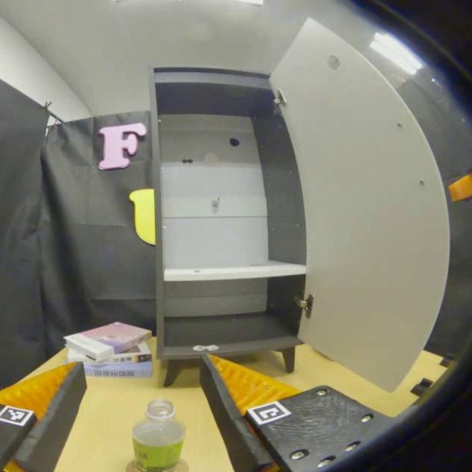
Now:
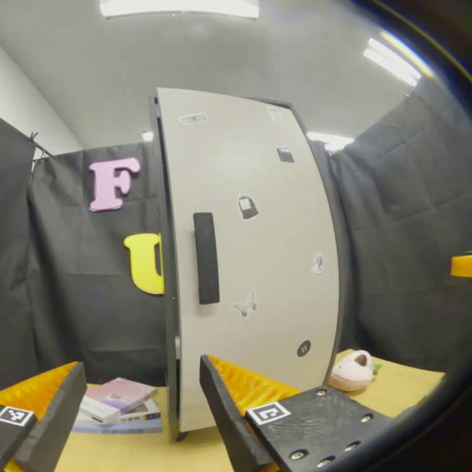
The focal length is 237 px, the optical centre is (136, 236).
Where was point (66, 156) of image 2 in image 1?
[78, 122]
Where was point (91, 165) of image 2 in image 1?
[101, 129]
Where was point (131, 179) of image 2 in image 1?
[137, 142]
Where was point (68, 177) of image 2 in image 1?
[79, 140]
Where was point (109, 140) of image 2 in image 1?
[118, 108]
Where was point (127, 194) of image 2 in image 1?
[134, 155]
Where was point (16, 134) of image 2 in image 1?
[31, 103]
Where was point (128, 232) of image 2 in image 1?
[133, 188]
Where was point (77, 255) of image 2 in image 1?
[86, 209]
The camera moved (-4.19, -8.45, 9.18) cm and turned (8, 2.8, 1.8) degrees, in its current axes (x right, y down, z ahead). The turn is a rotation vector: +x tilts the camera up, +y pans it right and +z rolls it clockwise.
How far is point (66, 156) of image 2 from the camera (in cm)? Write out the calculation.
In image 1: (78, 122)
Lens distortion: too large to triangulate
Depth ≈ 134.8 cm
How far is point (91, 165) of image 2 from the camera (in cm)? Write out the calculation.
In image 1: (101, 129)
Lens distortion: too large to triangulate
Depth ≈ 129.4 cm
